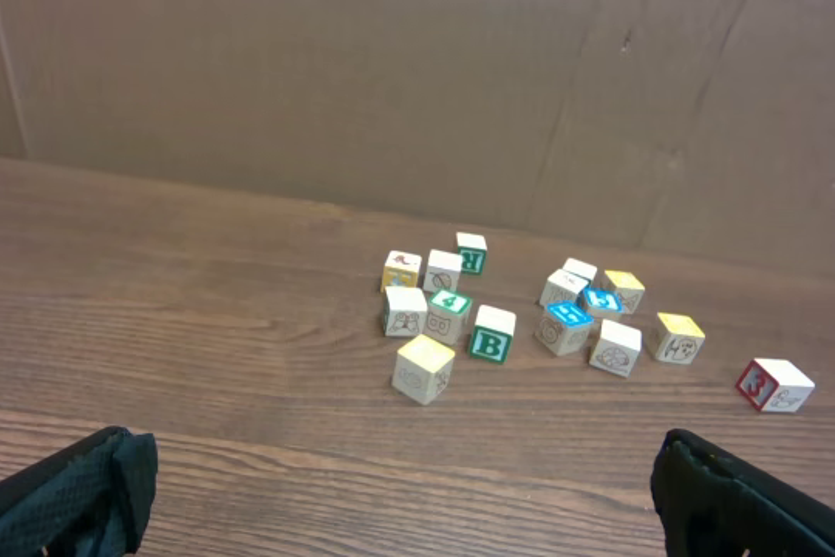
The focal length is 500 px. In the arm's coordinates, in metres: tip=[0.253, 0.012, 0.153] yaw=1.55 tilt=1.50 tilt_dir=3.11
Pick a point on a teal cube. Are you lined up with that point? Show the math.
Teal cube: pixel (449, 314)
Spot straight below the gripper: below the image
Offset right in the image ≈ 0.071 m
Offset up in the image ≈ 0.262 m
Image right, in the arm's axes = (cos(yaw), sin(yaw)) = (cos(1.55), sin(1.55)) = (0.021, 1.000)
Image up, in the arm's axes = (-sin(yaw), cos(yaw)) = (-1.000, 0.021)
Move = offset right × image right + offset up × image up = 0.071 × (0.021, 1.000) + 0.262 × (-1.000, 0.021) = (-0.261, 0.077) m
Target = tip + move = (0.253, 0.012) + (-0.261, 0.077) = (-0.008, 0.089) m
Length of the move = √((-0.261)² + 0.077²) = 0.272 m
Lined up (within 0.02 m)? 0.272 ≥ 0.02, so no
